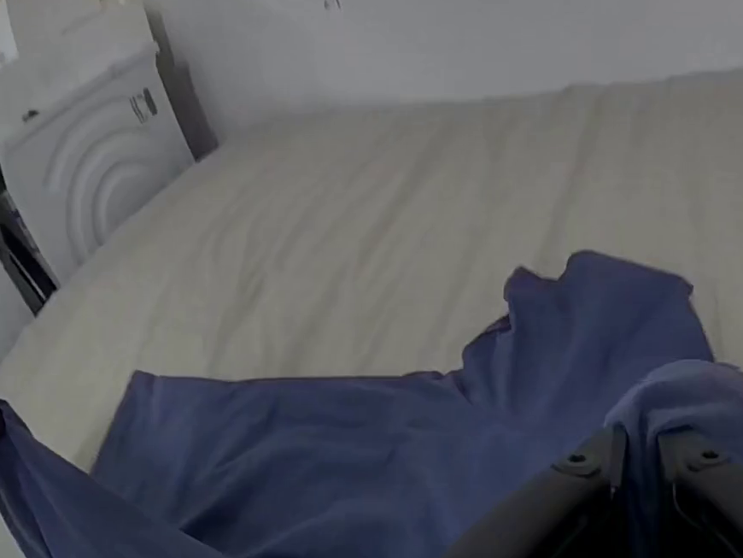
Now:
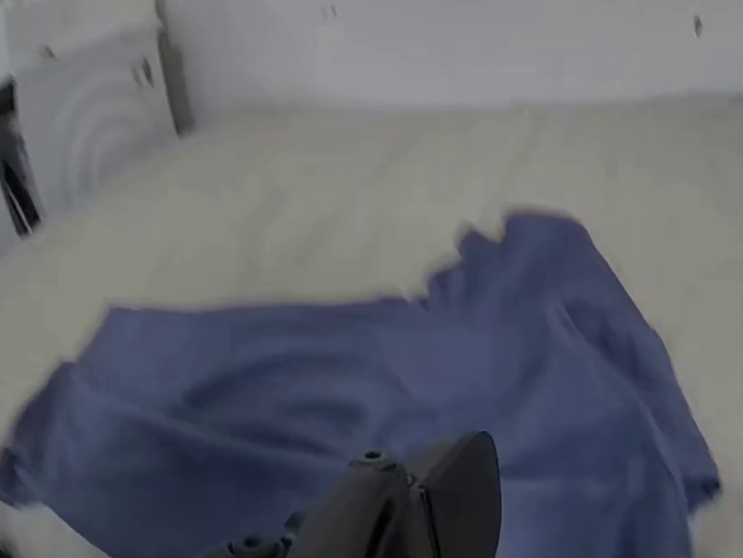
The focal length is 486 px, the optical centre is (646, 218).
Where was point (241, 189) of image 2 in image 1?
[227, 266]
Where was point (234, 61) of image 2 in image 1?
[243, 73]
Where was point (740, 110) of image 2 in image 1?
out of view
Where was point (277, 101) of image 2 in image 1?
[296, 111]
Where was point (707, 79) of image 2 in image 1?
out of view
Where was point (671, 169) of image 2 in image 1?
out of view
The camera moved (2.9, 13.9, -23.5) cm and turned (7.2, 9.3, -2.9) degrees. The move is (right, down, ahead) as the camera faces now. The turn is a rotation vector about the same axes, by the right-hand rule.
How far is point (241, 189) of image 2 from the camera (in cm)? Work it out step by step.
In image 1: (227, 266)
Lens distortion: too large to triangulate
Depth ≈ 62.3 cm
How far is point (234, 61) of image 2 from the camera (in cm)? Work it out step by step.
In image 1: (243, 73)
Lens distortion: too large to triangulate
Depth ≈ 106.1 cm
